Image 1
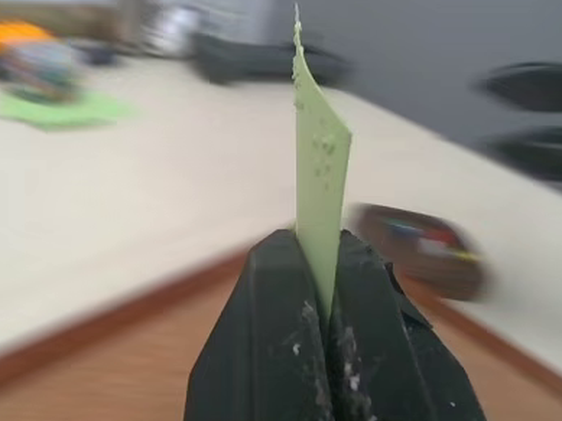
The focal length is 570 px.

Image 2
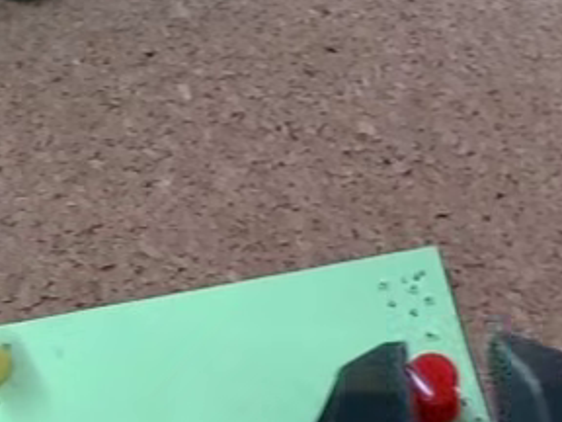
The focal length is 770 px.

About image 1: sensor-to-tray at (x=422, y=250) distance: 15.4 inches
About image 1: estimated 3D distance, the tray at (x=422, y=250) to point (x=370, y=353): 13.4 inches
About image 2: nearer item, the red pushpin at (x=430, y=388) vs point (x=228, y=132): The red pushpin at (x=430, y=388)
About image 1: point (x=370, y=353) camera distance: 2.5 inches
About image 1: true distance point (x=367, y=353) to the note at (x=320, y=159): 1.1 inches
